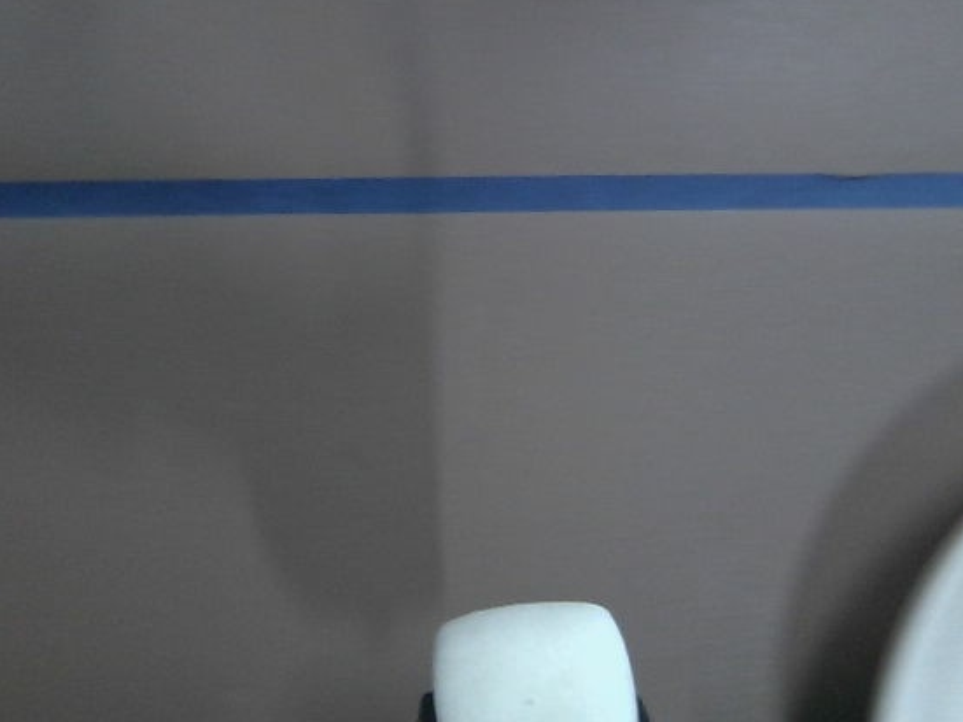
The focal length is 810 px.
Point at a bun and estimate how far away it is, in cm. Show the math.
Location: (536, 661)
Opposite edges: (433, 661), (629, 661)
Apparent size = 629 - 433 = 196 px
Real size ≈ 3.3 cm
Depth = focal length × real size / apparent size = 810 × 3.3 / 196 = 13.6 cm
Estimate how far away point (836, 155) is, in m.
0.229
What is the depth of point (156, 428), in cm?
22.2
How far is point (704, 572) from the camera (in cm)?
22.6
